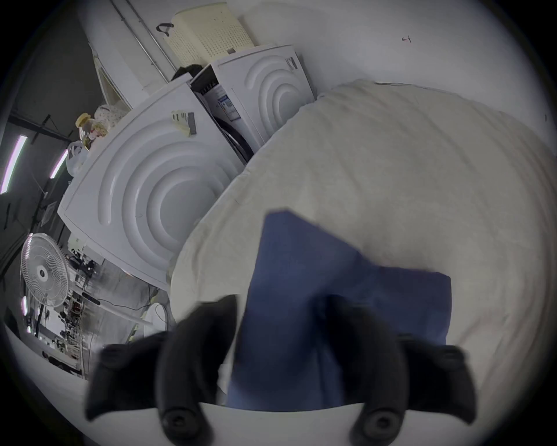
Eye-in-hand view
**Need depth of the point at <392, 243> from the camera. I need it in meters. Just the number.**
0.163

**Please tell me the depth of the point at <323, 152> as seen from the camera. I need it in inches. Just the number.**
12.3

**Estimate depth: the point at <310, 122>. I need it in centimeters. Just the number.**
42.3

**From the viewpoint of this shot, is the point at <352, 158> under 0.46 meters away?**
Yes

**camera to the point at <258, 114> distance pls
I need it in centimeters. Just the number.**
56.0

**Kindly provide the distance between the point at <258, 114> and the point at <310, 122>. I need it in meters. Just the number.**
0.258

